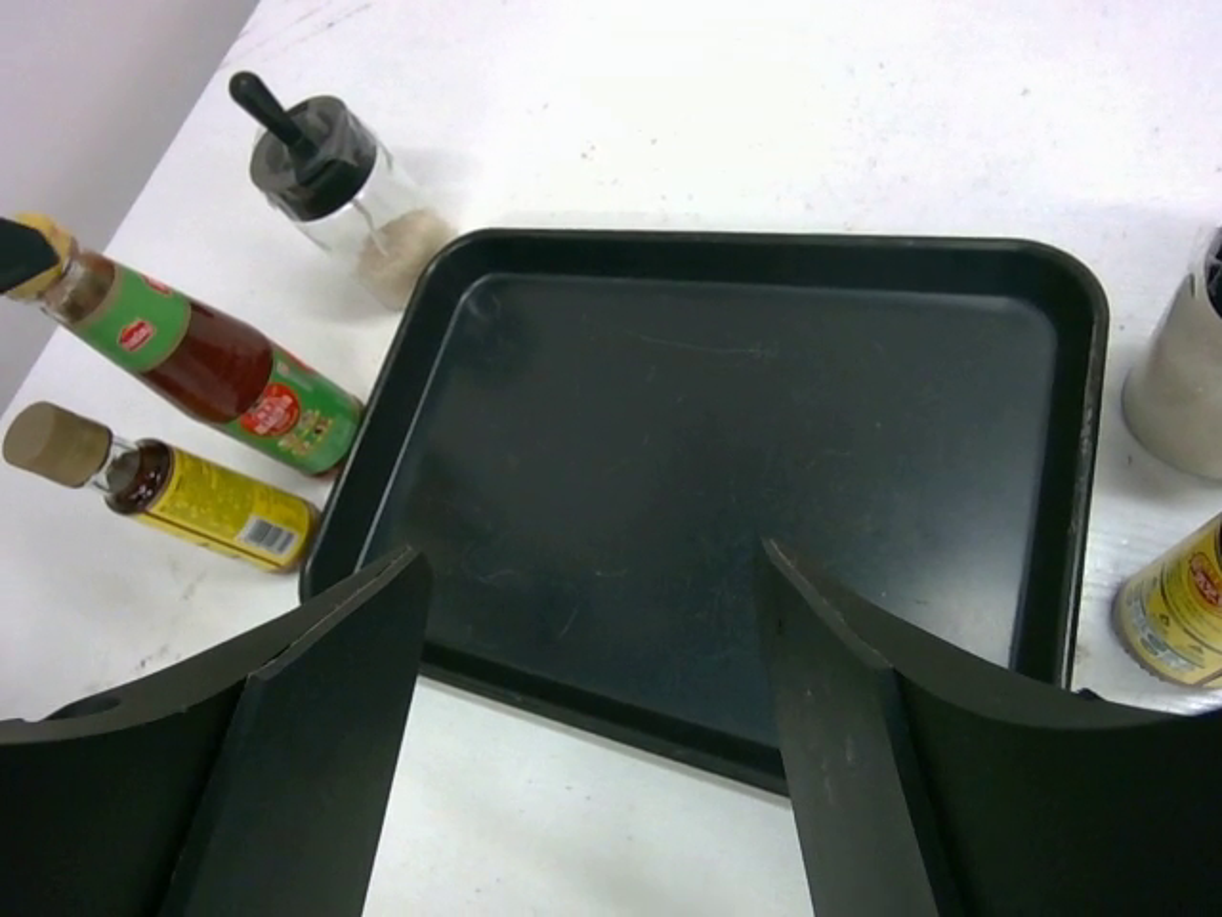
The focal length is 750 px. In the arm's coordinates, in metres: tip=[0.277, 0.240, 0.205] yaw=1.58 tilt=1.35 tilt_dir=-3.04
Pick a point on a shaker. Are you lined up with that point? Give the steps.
Shaker: pixel (1173, 386)
Spot straight below the gripper: (766, 699)
Gap right in the image ≈ 0.157 m
Gap up in the image ≈ 0.086 m
Image right, in the arm's axes = (cos(yaw), sin(yaw)) = (cos(1.58), sin(1.58)) = (-0.009, 1.000)
Image up, in the arm's axes = (-sin(yaw), cos(yaw)) = (-1.000, -0.009)
Move = gap right × image right + gap up × image up = 0.157 × (-0.009, 1.000) + 0.086 × (-1.000, -0.009) = (-0.087, 0.156) m
Goal = tip + move = (0.277, 0.240) + (-0.087, 0.156) = (0.190, 0.396) m
Distance to move = √((-0.087)² + 0.156²) = 0.179 m
Lined up (within 0.02 m)? 0.179 ≥ 0.02, so no
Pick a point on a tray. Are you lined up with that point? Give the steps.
Tray: pixel (604, 409)
Spot straight below the gripper: (766, 699)
Gap right in the image ≈ -0.067 m
Gap up in the image ≈ 0.146 m
Image right, in the arm's axes = (cos(yaw), sin(yaw)) = (cos(1.58), sin(1.58)) = (-0.009, 1.000)
Image up, in the arm's axes = (-sin(yaw), cos(yaw)) = (-1.000, -0.009)
Move = gap right × image right + gap up × image up = -0.067 × (-0.009, 1.000) + 0.146 × (-1.000, -0.009) = (-0.145, -0.068) m
Goal = tip + move = (0.277, 0.240) + (-0.145, -0.068) = (0.132, 0.172) m
Distance to move = √((-0.145)² + (-0.068)²) = 0.160 m
Lined up (within 0.02 m)? 0.160 ≥ 0.02, so no
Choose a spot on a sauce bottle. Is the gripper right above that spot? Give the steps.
Sauce bottle: pixel (201, 358)
Spot straight below the gripper: (766, 699)
Gap right in the image ≈ -0.215 m
Gap up in the image ≈ 0.143 m
Image right, in the arm's axes = (cos(yaw), sin(yaw)) = (cos(1.58), sin(1.58)) = (-0.009, 1.000)
Image up, in the arm's axes = (-sin(yaw), cos(yaw)) = (-1.000, -0.009)
Move = gap right × image right + gap up × image up = -0.215 × (-0.009, 1.000) + 0.143 × (-1.000, -0.009) = (-0.141, -0.216) m
Goal = tip + move = (0.277, 0.240) + (-0.141, -0.216) = (0.136, 0.024) m
Distance to move = √((-0.141)² + (-0.216)²) = 0.258 m
Lined up (within 0.02 m)? 0.258 ≥ 0.02, so no
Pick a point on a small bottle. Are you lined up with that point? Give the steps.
Small bottle: pixel (214, 507)
Spot straight below the gripper: (766, 699)
Gap right in the image ≈ -0.234 m
Gap up in the image ≈ 0.090 m
Image right, in the arm's axes = (cos(yaw), sin(yaw)) = (cos(1.58), sin(1.58)) = (-0.009, 1.000)
Image up, in the arm's axes = (-sin(yaw), cos(yaw)) = (-1.000, -0.009)
Move = gap right × image right + gap up × image up = -0.234 × (-0.009, 1.000) + 0.090 × (-1.000, -0.009) = (-0.088, -0.235) m
Goal = tip + move = (0.277, 0.240) + (-0.088, -0.235) = (0.189, 0.005) m
Distance to move = √((-0.088)² + (-0.235)²) = 0.251 m
Lined up (within 0.02 m)? 0.251 ≥ 0.02, so no
